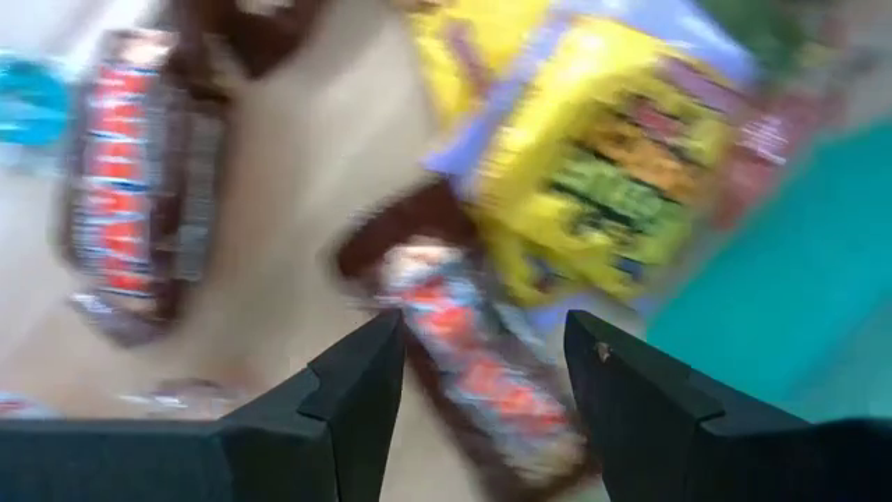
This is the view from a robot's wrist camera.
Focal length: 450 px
[request] In tool terms, how much left/right and up/down until the tool tip points at the red-brown bar at (481, 379)?
[reply] 0.002 metres to the left, then 0.014 metres down.
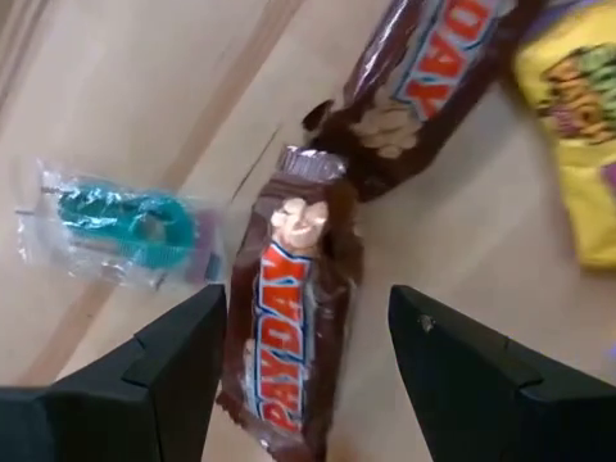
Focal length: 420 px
[request] In tool terms, how much left/right and up/down until the tool tip points at the yellow packet at (612, 128)?
a. 0.066 metres to the right, then 0.046 metres down b. 0.066 metres to the left, then 0.046 metres up c. 0.066 metres to the right, then 0.046 metres up d. 0.066 metres to the left, then 0.046 metres down
[reply] c
